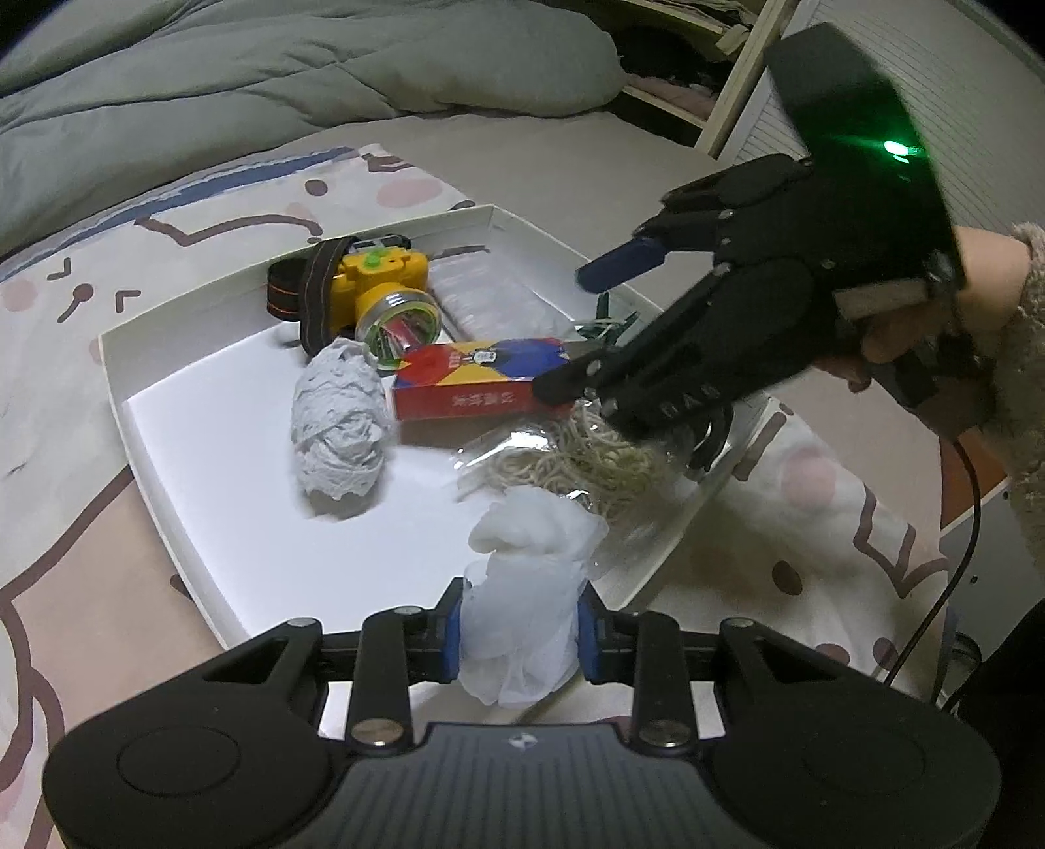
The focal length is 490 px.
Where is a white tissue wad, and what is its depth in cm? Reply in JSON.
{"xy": [520, 597], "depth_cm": 12.9}
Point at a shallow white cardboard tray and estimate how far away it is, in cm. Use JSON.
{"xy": [201, 375], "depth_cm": 24.1}
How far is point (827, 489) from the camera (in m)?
0.31
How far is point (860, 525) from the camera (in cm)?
29.3
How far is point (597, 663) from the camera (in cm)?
10.1
